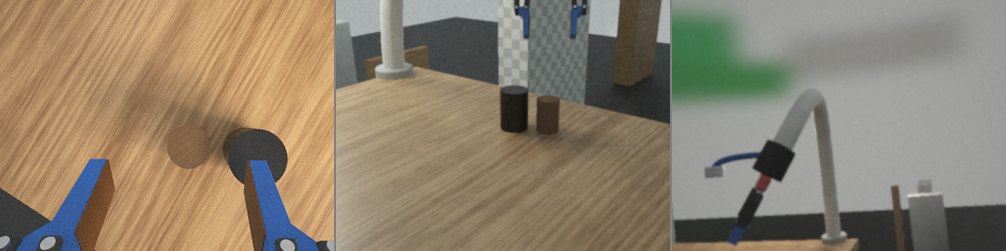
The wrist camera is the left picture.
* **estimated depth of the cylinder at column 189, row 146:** 9.3 in
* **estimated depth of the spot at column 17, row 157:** 12.6 in
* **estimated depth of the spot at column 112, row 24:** 12.0 in
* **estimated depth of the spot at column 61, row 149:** 12.4 in
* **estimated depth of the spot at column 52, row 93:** 12.4 in
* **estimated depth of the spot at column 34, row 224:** 46.8 in
